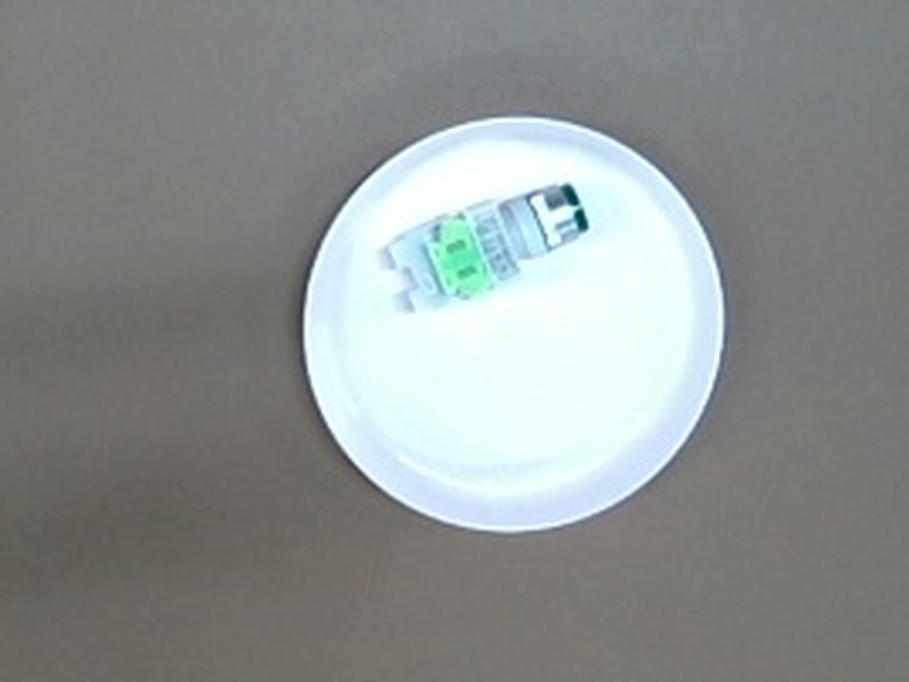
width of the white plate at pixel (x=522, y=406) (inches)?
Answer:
The width across the white plate at pixel (x=522, y=406) works out to 7.2in.
